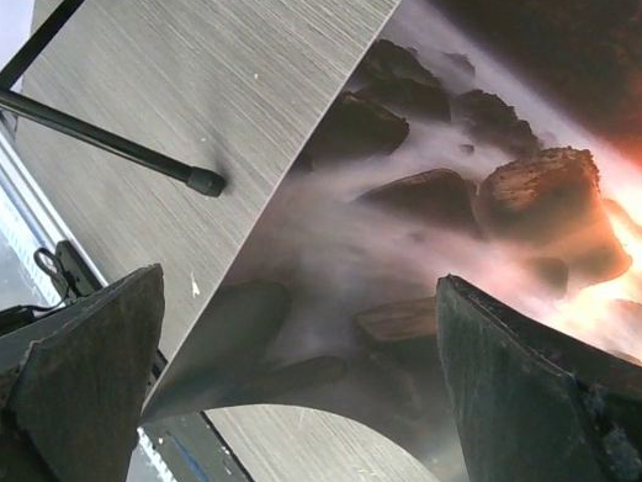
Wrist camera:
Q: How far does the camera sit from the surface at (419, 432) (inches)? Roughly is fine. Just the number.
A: 12
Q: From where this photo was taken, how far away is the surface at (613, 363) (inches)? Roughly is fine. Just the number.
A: 3
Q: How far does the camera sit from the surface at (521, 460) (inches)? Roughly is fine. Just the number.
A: 4
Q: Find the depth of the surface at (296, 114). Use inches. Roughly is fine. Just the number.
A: 13
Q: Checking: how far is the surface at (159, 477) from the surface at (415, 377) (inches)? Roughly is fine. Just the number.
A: 16
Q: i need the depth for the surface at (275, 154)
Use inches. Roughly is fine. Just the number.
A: 14
